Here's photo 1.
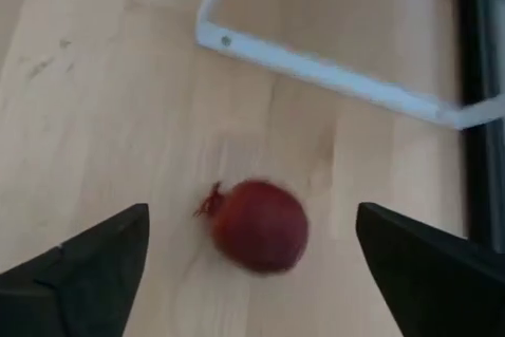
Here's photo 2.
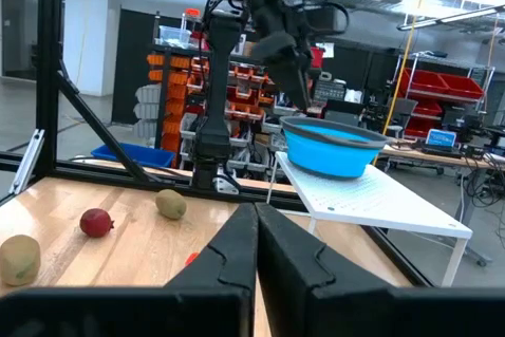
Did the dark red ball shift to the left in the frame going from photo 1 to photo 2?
yes
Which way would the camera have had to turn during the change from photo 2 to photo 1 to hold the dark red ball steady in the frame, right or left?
right
